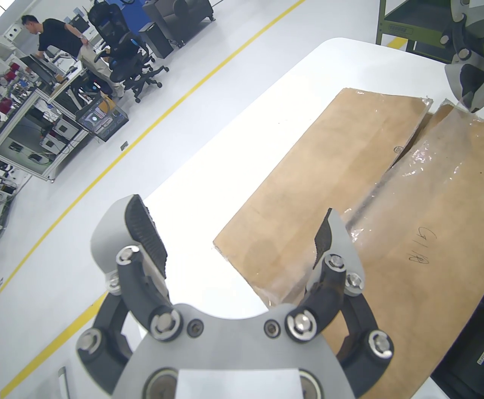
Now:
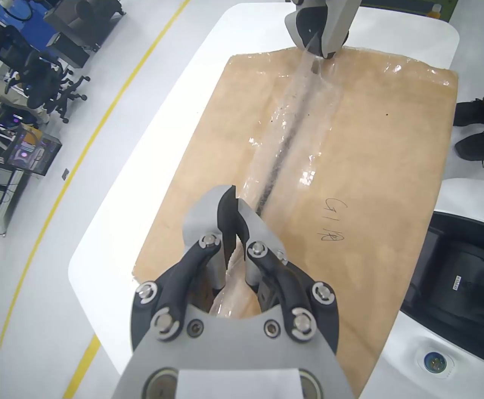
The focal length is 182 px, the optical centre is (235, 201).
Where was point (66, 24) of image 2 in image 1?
[162, 17]
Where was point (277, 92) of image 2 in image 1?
[387, 129]
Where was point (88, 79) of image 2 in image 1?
[167, 70]
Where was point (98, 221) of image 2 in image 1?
[159, 193]
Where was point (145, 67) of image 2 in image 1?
[220, 72]
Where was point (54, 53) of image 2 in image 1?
[144, 39]
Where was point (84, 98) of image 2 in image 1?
[160, 85]
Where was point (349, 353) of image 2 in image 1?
[412, 357]
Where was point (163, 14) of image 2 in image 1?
[249, 28]
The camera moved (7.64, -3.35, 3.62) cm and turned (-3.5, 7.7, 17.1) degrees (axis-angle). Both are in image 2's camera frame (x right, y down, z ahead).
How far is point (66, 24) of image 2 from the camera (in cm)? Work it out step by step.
Same point in image 1: (162, 17)
Lens distortion: too large to triangulate
Depth by eye ≈ 208.4 cm
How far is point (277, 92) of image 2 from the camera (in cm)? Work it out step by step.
Same point in image 1: (387, 129)
Lens distortion: too large to triangulate
Depth by eye ≈ 18.7 cm
